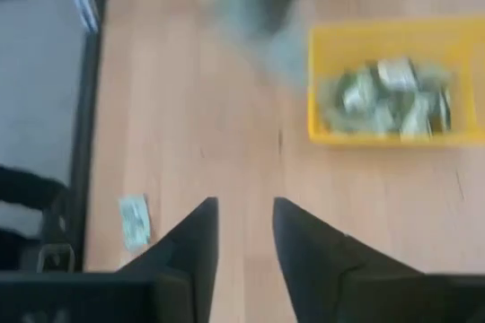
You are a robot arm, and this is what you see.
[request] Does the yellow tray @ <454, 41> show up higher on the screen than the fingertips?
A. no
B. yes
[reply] B.
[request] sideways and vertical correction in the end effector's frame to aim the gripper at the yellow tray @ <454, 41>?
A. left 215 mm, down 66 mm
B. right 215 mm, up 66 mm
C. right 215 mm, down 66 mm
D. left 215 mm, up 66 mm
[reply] B.
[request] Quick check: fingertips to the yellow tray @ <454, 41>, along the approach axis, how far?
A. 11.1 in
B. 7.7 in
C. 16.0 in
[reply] B.
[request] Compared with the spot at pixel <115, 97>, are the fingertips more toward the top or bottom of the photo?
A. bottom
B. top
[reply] A.
